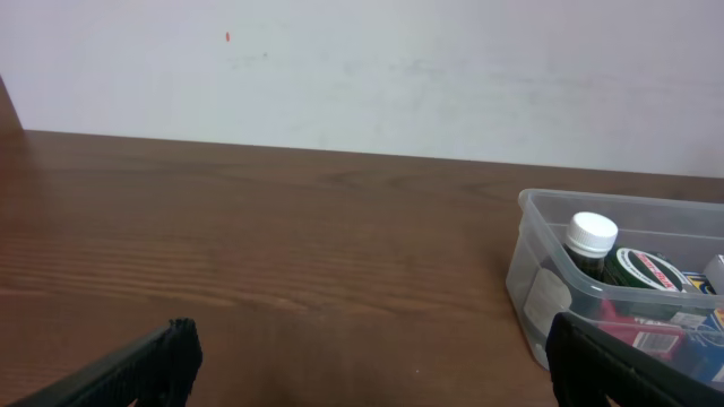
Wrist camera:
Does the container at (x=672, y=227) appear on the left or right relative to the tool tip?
I'm going with right.

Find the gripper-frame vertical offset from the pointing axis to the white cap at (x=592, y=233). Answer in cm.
Shift 5.6 cm down.

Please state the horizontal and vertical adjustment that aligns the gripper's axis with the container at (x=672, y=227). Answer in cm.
Shift 28.1 cm right and 9.3 cm down.

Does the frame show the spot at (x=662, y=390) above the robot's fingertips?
No.

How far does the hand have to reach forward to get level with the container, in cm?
Around 21.8 cm to go.

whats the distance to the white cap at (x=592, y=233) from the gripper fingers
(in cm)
22.1 cm, roughly.

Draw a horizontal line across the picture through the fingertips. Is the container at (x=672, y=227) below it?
No.

